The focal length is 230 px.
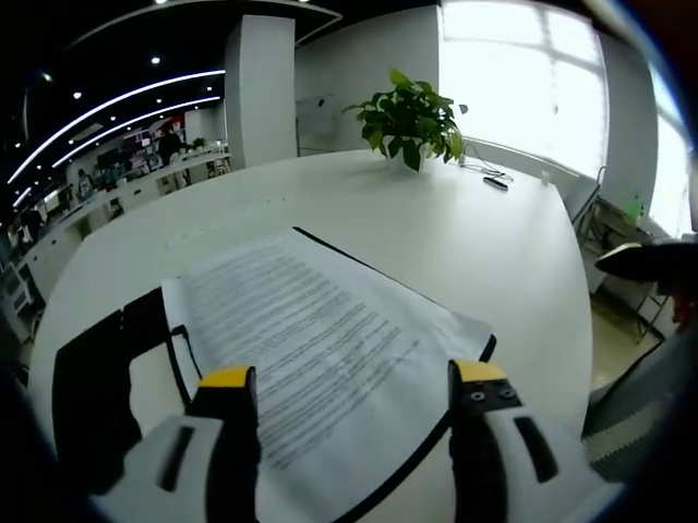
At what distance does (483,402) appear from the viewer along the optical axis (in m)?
0.061

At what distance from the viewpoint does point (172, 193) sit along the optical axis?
0.678m

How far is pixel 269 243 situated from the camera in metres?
0.299

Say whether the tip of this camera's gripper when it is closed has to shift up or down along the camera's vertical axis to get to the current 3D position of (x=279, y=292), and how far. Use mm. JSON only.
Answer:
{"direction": "up", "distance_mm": 28}

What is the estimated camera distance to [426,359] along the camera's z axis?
14.9 centimetres

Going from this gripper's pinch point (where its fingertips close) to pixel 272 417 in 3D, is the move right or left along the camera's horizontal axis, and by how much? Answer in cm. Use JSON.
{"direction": "left", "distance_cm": 5.3}

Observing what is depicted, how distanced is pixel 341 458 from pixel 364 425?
0.085ft

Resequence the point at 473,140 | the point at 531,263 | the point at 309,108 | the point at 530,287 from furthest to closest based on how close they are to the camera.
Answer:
the point at 309,108, the point at 473,140, the point at 531,263, the point at 530,287

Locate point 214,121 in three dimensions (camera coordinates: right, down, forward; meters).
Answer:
(-3.910, -3.994, 4.778)

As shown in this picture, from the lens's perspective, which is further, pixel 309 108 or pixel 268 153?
pixel 309 108

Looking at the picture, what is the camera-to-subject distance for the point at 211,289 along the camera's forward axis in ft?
0.702

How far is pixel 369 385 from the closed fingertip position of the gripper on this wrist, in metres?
0.032

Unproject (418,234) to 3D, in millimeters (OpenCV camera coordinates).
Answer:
(103, -41, 343)

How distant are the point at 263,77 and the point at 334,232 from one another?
2806mm

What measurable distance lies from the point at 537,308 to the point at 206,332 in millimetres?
348

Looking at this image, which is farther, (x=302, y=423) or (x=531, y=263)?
(x=531, y=263)

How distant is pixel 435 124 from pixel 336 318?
626 mm

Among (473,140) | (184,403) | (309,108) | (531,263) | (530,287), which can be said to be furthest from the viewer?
(309,108)

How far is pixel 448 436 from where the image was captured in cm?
10.9

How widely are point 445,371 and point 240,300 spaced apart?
0.191 metres

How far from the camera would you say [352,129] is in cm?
263.8

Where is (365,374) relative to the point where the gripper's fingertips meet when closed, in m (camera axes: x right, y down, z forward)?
(0.006, 0.019, 0.027)

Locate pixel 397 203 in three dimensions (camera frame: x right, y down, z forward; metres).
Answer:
(0.096, -0.121, 0.459)

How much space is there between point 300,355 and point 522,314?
0.754 ft

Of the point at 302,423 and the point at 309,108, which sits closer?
the point at 302,423

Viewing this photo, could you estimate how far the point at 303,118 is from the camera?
3025 millimetres

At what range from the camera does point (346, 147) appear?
9.305ft
